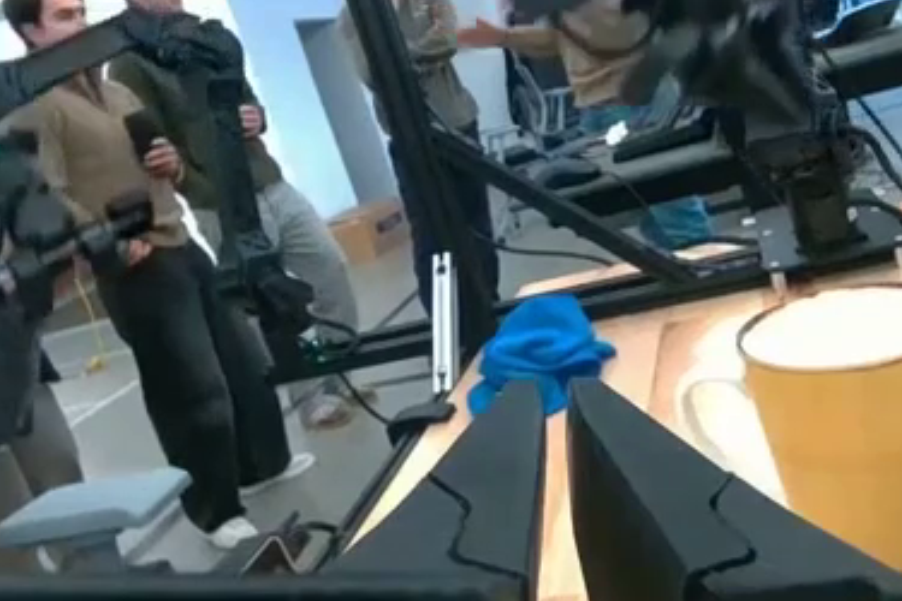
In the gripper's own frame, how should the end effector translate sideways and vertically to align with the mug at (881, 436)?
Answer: 14.0 centimetres to the right, then 10.8 centimetres down
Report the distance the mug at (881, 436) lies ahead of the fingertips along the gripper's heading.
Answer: 16.3 centimetres
